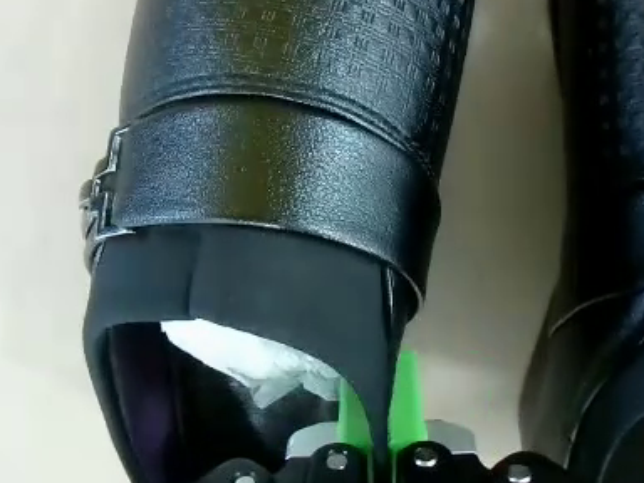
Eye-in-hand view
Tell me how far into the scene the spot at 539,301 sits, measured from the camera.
Somewhere near 20.1 cm.
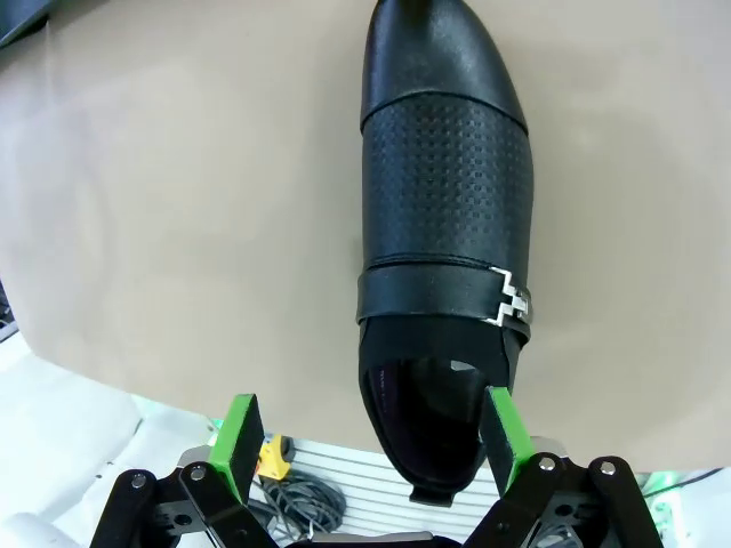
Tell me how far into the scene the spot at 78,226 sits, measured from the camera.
Somewhere near 33.3 cm.
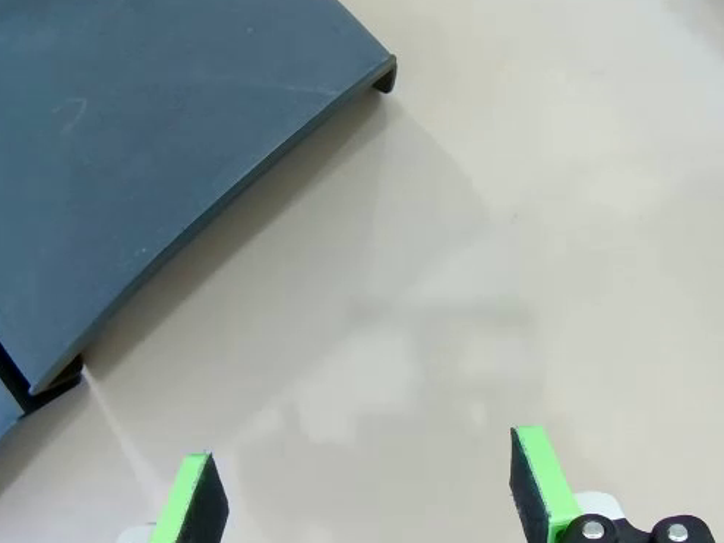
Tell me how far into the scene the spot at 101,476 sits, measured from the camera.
Somewhere near 25.8 cm.
